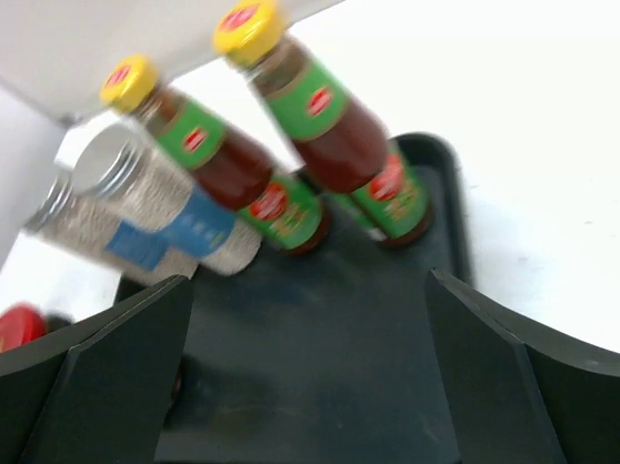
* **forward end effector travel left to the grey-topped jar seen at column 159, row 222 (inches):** 5.0
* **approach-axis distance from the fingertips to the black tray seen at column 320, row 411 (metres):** 0.012
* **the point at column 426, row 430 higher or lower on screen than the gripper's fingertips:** lower
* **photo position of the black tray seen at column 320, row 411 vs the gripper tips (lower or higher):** lower
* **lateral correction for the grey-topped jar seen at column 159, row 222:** left
